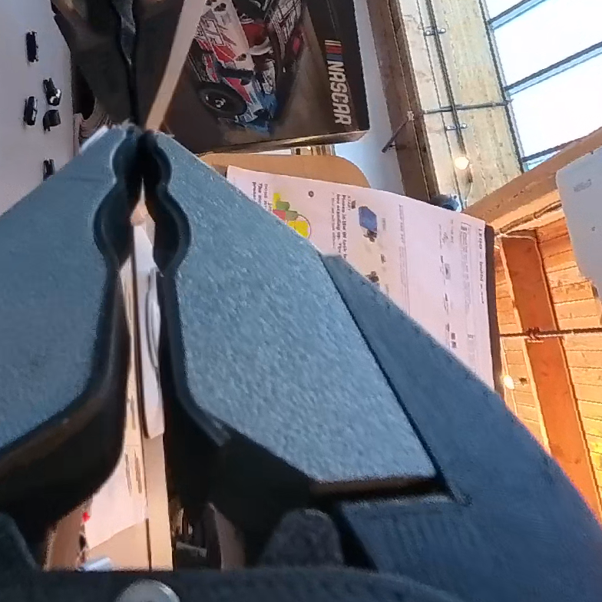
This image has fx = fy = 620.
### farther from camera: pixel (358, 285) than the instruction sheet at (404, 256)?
No.

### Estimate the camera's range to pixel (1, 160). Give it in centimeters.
Depth: 24.4 centimeters.

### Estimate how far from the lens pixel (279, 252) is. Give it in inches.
Estimated at 3.9 inches.

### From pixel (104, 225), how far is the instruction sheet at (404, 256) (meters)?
I get 0.657 meters.

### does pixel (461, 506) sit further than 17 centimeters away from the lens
No.

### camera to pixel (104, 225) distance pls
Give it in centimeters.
I'd say 9.7 centimeters.

